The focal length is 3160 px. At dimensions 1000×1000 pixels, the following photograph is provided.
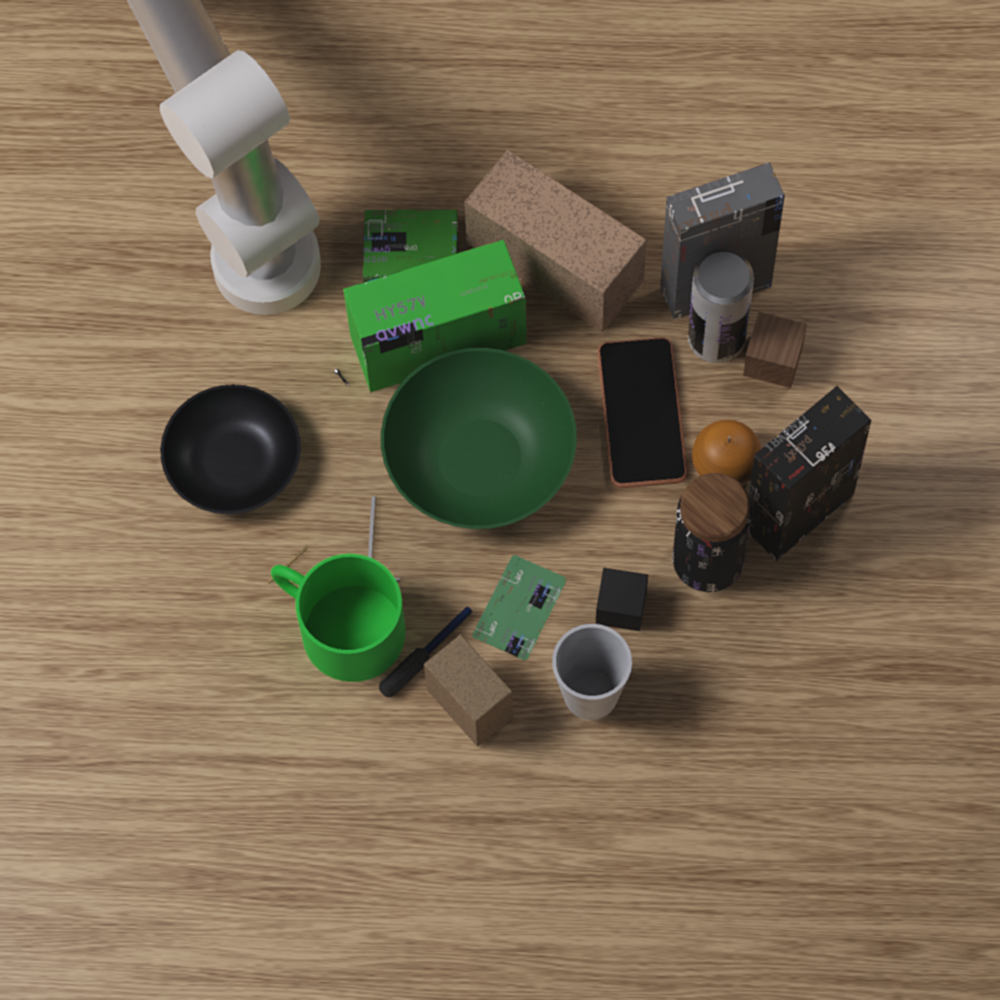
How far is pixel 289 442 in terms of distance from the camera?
2842 millimetres

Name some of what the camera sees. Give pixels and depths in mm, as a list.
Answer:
- can [720,306]: 2767 mm
- box [557,240]: 2837 mm

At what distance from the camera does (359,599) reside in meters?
2.801

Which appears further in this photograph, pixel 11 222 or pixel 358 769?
pixel 11 222

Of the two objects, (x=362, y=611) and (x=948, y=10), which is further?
(x=948, y=10)

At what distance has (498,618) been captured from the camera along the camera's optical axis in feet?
9.171

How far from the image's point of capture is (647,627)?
2791mm

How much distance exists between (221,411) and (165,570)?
0.513 feet

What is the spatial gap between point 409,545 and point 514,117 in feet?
1.449

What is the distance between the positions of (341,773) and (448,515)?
0.818 ft

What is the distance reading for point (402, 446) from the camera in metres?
2.832

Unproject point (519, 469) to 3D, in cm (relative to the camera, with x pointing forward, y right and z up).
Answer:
(284.4, 1.8, 2.7)

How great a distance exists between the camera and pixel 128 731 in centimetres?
276.3

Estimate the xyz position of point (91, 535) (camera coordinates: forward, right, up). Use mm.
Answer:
(2832, -366, -32)

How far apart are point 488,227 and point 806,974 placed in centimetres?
72.9

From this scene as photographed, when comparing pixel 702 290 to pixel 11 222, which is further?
pixel 11 222

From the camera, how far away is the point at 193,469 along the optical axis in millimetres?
2848

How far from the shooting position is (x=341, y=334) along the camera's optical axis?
2901mm
